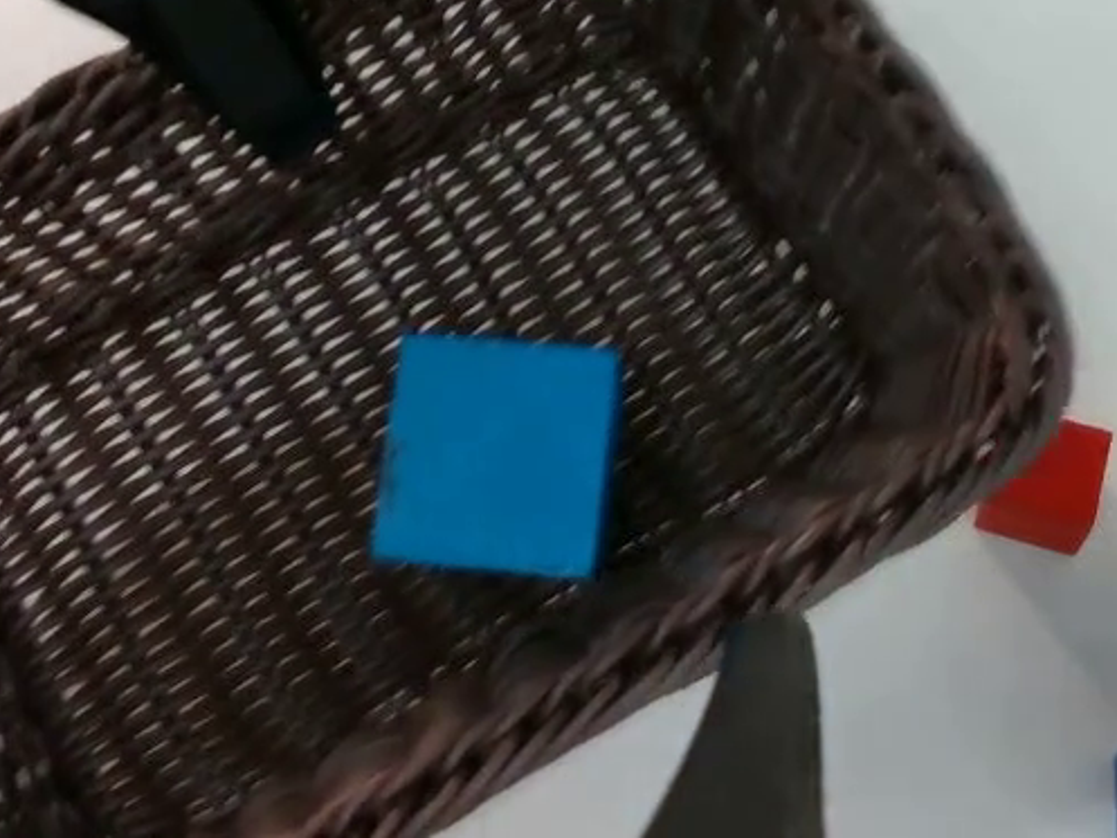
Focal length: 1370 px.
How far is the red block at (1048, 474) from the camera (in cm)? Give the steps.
Actual size ≈ 3.8 cm
Endpoints: (1028, 545), (1064, 420)
Apparent size = √((1064 − 1028)² + (545 − 420)²) = 130 px
Depth = focal length × actual size / apparent size = 1370 × 3.8 / 130 = 40.0 cm
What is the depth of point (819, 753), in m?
0.090
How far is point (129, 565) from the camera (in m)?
0.393
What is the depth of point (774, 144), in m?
0.386
